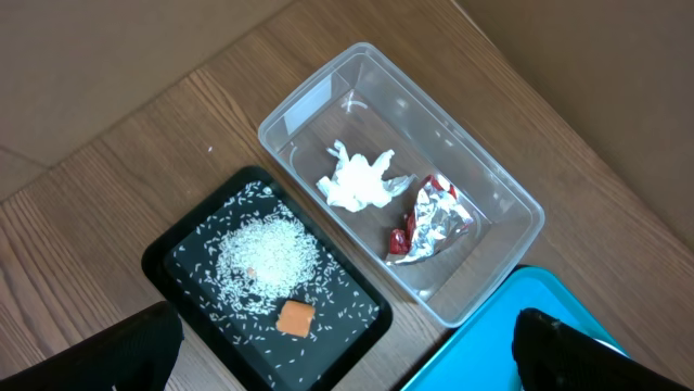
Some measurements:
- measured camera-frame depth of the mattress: not visible
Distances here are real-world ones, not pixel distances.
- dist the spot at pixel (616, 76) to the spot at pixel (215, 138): 21.3 inches
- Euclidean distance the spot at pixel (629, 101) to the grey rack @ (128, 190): can't see any grey rack
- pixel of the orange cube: (294, 317)
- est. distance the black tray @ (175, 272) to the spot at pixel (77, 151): 8.3 inches
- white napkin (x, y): (363, 183)
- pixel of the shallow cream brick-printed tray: shallow cream brick-printed tray not found
